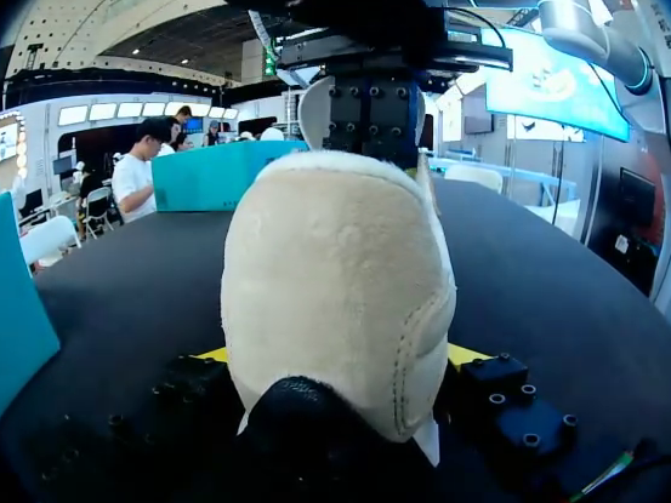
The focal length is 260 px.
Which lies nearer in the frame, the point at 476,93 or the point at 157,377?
the point at 157,377

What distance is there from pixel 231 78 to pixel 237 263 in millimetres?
8900

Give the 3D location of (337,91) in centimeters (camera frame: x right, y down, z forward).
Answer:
(0.1, -8.9, 12.2)

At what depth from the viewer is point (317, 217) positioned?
0.183ft

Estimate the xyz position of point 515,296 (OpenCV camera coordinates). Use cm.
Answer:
(17.2, 4.4, 20.0)

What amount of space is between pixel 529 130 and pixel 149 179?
4.843m

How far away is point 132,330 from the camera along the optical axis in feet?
0.520

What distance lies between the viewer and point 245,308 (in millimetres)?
62

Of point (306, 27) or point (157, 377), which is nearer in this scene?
point (306, 27)

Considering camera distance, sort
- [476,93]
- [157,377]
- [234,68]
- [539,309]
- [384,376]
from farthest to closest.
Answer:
1. [234,68]
2. [476,93]
3. [539,309]
4. [157,377]
5. [384,376]

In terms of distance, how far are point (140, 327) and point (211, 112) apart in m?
8.046

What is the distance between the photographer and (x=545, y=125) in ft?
8.291

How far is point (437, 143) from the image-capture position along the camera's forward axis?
592.1 centimetres

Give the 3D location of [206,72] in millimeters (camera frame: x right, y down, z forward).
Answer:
(-4107, -5565, 5822)

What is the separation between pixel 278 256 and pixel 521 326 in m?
0.202

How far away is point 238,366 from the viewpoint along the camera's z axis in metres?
0.065

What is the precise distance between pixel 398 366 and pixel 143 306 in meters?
0.242

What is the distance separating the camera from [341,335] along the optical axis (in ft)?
0.179

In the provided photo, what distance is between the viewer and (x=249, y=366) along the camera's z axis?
0.062m

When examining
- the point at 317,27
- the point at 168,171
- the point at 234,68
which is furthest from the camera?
the point at 234,68

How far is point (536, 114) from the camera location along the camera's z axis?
1.035 meters

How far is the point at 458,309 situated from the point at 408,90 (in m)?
0.169

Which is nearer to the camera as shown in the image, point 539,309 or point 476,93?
point 539,309
